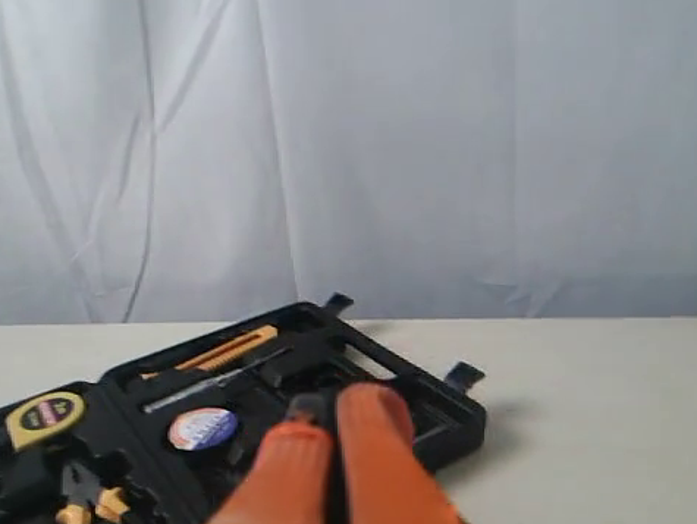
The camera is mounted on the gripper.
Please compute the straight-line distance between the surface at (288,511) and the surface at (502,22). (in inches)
That's roughly 27 inches.
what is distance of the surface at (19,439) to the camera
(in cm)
It's roughly 55 centimeters from the lens.
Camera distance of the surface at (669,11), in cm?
Close to 67 centimeters.
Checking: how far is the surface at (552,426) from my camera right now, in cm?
Close to 56 centimeters.
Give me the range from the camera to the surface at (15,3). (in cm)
Somewhere near 78 centimeters.
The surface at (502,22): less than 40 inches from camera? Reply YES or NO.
YES
